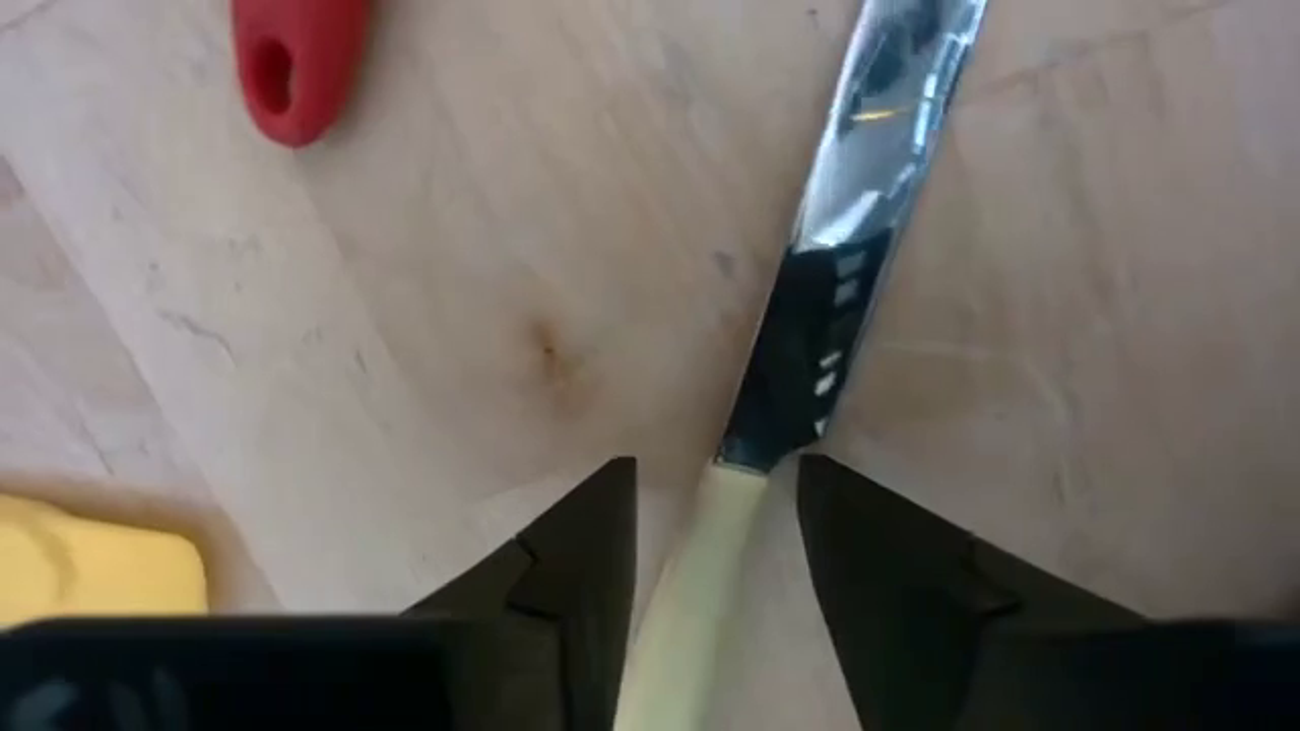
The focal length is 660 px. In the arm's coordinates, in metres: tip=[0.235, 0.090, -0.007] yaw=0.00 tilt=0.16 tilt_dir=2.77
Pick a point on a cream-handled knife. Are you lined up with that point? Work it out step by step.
Cream-handled knife: pixel (815, 348)
Going straight down, the gripper lands at: (720, 481)
Offset right in the picture ≈ 0.014 m
Offset up in the picture ≈ 0.023 m
Picture right, in the arm's axes = (cos(yaw), sin(yaw)) = (cos(0.00), sin(0.00)) = (1.000, 0.000)
Picture up, in the arm's axes = (-sin(yaw), cos(yaw)) = (0.000, 1.000)
Move = offset right × picture right + offset up × picture up = 0.014 × (1.000, 0.000) + 0.023 × (0.000, 1.000) = (0.014, 0.023) m
Target = tip + move = (0.235, 0.090) + (0.014, 0.023) = (0.249, 0.113) m
Length of the move = √(0.014² + 0.023²) = 0.027 m
Lined up (within 0.02 m)? 0.027 ≥ 0.02, so no
